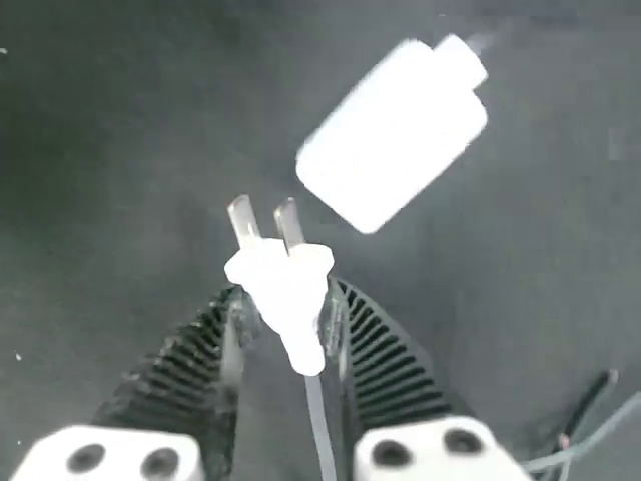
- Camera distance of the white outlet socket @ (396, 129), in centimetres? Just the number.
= 12.9
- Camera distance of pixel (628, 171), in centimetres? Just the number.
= 15.6
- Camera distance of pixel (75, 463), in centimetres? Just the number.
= 7.3
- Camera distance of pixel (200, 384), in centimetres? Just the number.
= 9.1
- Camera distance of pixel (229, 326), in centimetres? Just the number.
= 10.9
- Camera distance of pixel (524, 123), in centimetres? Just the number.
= 14.7
